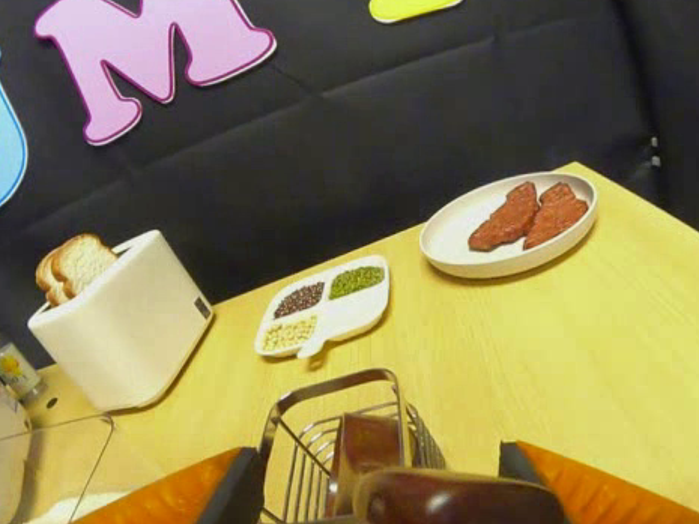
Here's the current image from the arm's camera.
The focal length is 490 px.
Seen from the camera, the point at (403, 368) lies at a depth of 15.2 inches.
The scene depth at the point at (290, 27) is 26.2 inches.
Comparing how far the point at (475, 2) and the point at (80, 206) are from the camera, the farther is the point at (80, 206).
